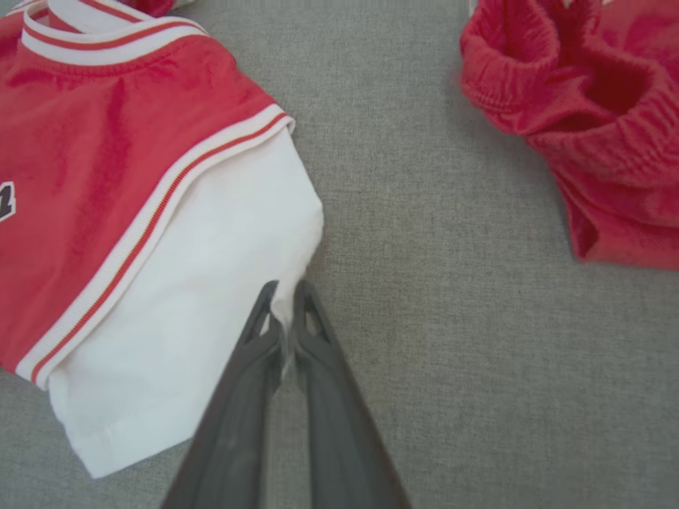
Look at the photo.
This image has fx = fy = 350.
The depth of the spot at pixel [46, 481] is 0.126 m.
The spot at pixel [421, 80] has a depth from the camera of 0.175 m.
Between the spot at pixel [421, 80] and the spot at pixel [353, 211], the distance is 0.079 m.
The distance from the camera to the spot at pixel [84, 338] comes out to 0.131 m.
From the lens, the spot at pixel [48, 290] is about 0.132 m away.
The spot at pixel [46, 481] lies at a distance from the spot at pixel [513, 180] of about 0.232 m.
From the look of it, the spot at pixel [513, 180] is 0.153 m from the camera.
